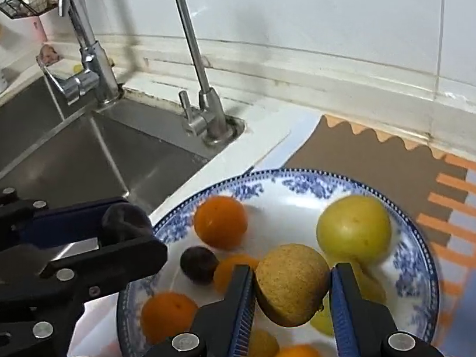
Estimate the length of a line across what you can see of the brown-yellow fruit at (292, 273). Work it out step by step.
True size ≈ 2.8 cm
Endpoints: (290, 243), (296, 326)
Size in the image = √((296 − 290)² + (326 − 243)²) = 83 px
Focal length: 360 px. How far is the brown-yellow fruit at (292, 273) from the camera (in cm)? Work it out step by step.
Distance from the camera = focal length × true size ÷ size in the image = 360 × 2.8 ÷ 83 = 12.1 cm
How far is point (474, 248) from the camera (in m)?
0.239
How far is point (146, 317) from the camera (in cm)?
19.5
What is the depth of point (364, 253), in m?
0.215
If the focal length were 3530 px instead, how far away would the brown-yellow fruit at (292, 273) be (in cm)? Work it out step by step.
Distance from the camera = focal length × true size ÷ size in the image = 3530 × 2.8 ÷ 83 = 119.1 cm
